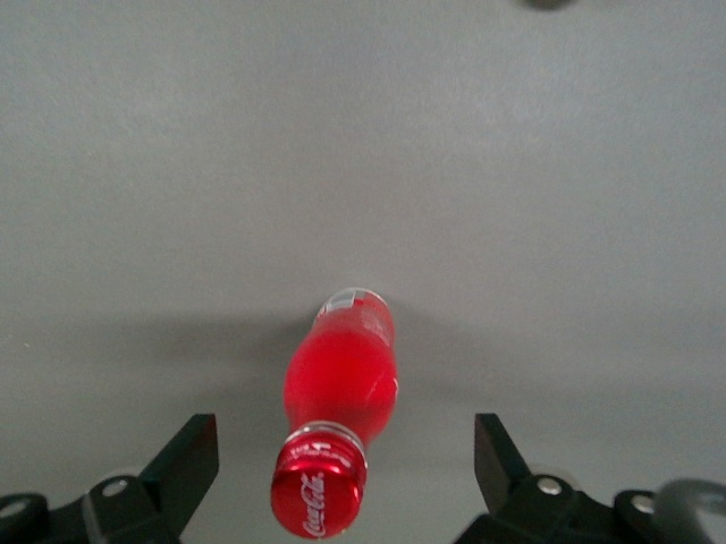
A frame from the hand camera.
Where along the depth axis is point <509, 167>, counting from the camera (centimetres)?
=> Around 28.8 centimetres.
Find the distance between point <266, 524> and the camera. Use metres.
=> It's roughly 0.327 metres from the lens.
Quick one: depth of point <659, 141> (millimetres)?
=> It's about 284 millimetres away.
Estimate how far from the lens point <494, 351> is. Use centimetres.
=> Point <494, 351> sits about 30.6 centimetres away.
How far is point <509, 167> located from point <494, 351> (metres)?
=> About 0.127 metres apart.
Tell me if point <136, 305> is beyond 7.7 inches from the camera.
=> Yep
